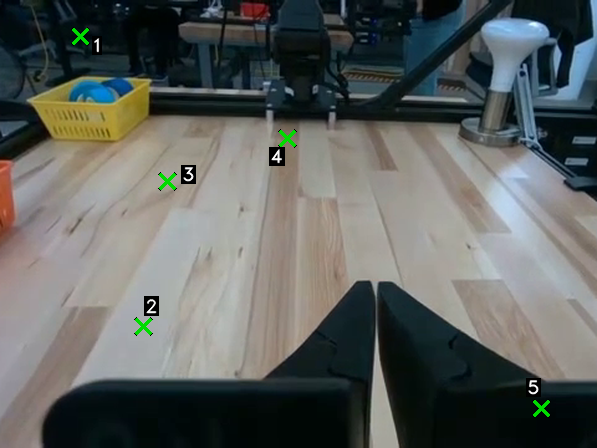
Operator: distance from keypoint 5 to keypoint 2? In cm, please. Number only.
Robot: 29.4
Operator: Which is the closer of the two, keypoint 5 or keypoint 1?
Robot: keypoint 5
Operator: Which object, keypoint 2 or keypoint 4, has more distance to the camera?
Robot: keypoint 4
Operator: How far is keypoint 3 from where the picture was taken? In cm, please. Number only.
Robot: 49.2
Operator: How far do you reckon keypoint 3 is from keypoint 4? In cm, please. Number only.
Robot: 20.4
